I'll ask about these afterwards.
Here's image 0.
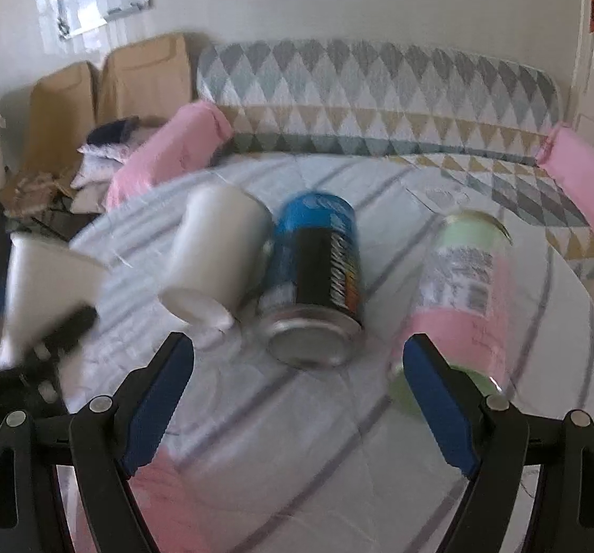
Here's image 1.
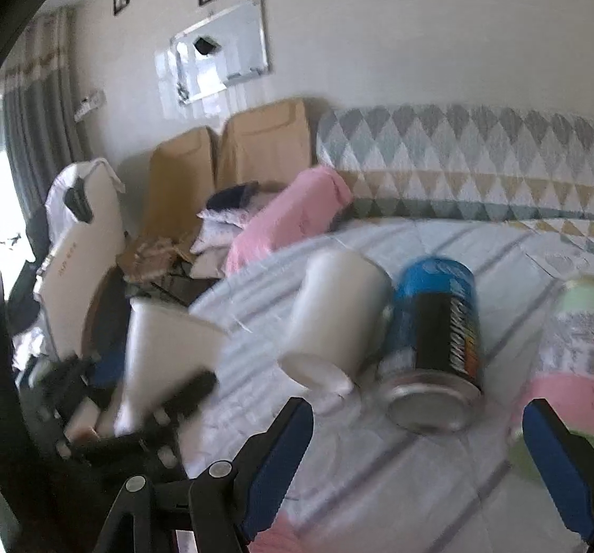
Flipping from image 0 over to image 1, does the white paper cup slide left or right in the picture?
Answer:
Right
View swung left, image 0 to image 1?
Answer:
Yes
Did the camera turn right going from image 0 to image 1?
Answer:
No
